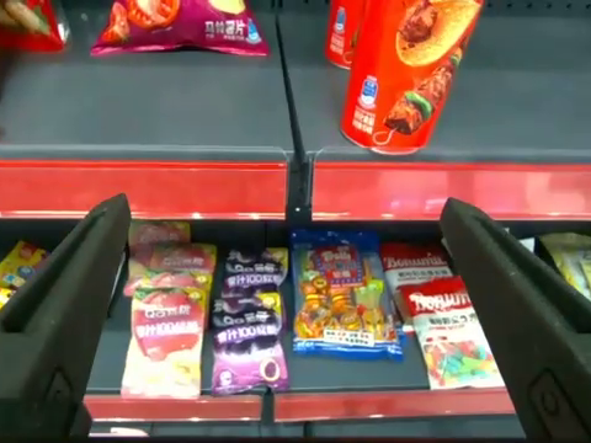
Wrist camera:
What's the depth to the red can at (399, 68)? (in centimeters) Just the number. 24.4
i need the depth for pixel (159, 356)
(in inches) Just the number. 21.5
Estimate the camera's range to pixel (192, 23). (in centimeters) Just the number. 35.3
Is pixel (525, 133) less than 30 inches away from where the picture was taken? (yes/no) yes
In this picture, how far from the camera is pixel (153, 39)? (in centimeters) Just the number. 36.0
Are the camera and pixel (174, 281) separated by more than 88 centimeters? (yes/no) no
